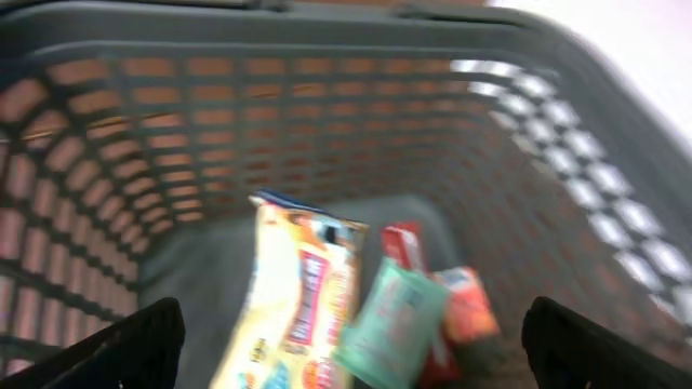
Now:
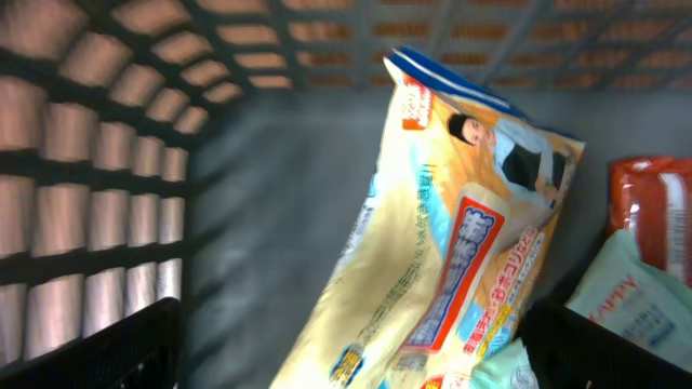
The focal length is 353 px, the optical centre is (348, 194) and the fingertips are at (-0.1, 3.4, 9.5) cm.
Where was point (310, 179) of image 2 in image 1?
[217, 270]
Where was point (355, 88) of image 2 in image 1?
[239, 215]
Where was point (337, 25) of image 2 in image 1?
[228, 182]
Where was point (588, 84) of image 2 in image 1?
[364, 196]
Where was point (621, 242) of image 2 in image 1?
[387, 263]
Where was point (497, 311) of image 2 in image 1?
[341, 314]
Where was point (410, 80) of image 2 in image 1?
[267, 202]
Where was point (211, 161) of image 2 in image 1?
[152, 270]
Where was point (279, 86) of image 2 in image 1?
[195, 219]
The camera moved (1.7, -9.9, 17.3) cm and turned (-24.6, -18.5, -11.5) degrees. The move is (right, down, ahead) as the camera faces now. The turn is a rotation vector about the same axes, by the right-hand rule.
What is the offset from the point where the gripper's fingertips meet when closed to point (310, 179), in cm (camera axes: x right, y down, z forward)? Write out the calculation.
In image 1: (217, 270)
Lens distortion: small
With the camera's turn undone = (217, 270) rotated by (24.6, 18.5, 11.5) degrees = (340, 101)
Disparity in y = 101 - 179 = -78 px
Pixels from centre = 101 - 194 = -93 px
Depth = (focal length × move down - pixels from centre × move ahead) / disparity = (353 × (-9.9) - (-93) × 17.3) / (-78) = (-3494.7 - (-1608.9)) / (-78) = -1885.8 / (-78) = 24.2 cm
Right of the camera = (x - centre x) × depth / focal length = (310 - 348) × 24.2 / 353 = -2.6 cm
Down from the camera = (y - centre y) × depth / focal length = (179 - 194) × 24.2 / 353 = -1.0 cm
From the fingertips = (right, down, depth) - fingertips = (-2.6, -1.0, 24.2) - (-0.1, 3.4, 9.5) = (-2.5, -4.4, 14.7) cm
Between the fingers? no
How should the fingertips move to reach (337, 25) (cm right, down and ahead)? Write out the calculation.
In image 1: (228, 182)
Lens distortion: small
With the camera's turn undone = (228, 182) rotated by (24.6, 18.5, 11.5) degrees = (361, 8)
Disparity in x = 361 - 337 = 24 px
Pixels from centre = 361 - 348 = 13 px
Depth = (focal length × move right - pixels from centre × move ahead) / disparity = (353 × 1.7 - 13 × 17.3) / 24 = (600.1 - 224.9) / 24 = 375.2 / 24 = 15.6 cm
Right of the camera = (x - centre x) × depth / focal length = (337 - 348) × 15.6 / 353 = -0.5 cm
Down from the camera = (y - centre y) × depth / focal length = (25 - 194) × 15.6 / 353 = -7.5 cm
From the fingertips = (right, down, depth) - fingertips = (-0.5, -7.5, 15.6) - (-0.1, 3.4, 9.5) = (-0.4, -10.9, 6.1) cm
Between the fingers? no
